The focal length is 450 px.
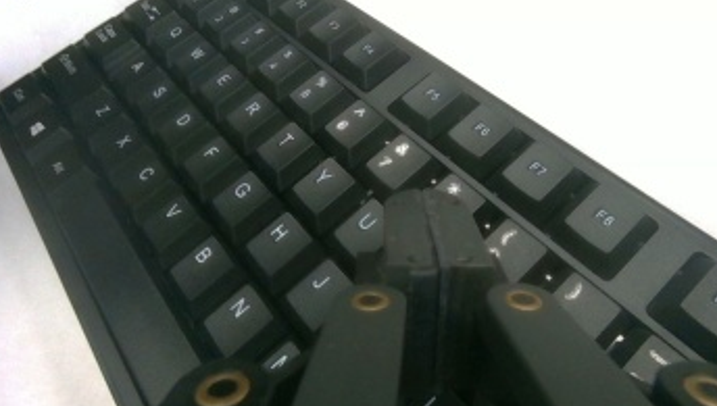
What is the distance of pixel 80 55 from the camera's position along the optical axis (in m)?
0.18

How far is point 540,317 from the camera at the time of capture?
6.1 cm

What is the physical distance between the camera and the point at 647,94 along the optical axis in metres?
0.14

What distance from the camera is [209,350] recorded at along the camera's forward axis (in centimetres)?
11.4

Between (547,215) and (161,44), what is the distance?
0.15 meters

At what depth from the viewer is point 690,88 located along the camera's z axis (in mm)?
140

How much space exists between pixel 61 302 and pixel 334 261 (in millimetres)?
96

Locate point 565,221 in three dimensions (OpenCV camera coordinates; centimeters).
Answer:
(4.8, 0.4, 10.3)

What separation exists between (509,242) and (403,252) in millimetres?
41

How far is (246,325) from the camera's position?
11.0cm

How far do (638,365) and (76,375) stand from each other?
14.6 centimetres

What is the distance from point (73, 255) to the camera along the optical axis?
0.13 metres

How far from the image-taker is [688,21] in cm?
15.4

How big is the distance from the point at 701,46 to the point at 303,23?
0.14m

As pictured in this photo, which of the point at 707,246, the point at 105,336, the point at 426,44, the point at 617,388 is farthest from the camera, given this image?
the point at 426,44

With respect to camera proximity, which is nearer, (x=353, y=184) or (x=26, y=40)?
(x=353, y=184)

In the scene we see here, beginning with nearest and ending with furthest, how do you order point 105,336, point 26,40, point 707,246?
point 707,246
point 105,336
point 26,40

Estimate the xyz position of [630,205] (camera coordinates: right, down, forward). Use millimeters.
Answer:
(63, 0, 102)

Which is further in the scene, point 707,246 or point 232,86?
point 232,86

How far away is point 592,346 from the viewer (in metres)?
0.06

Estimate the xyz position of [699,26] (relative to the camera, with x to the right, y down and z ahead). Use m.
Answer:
(0.120, -0.063, 0.152)

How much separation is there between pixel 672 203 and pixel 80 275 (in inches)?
6.70

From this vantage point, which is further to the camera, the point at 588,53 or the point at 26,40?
the point at 26,40
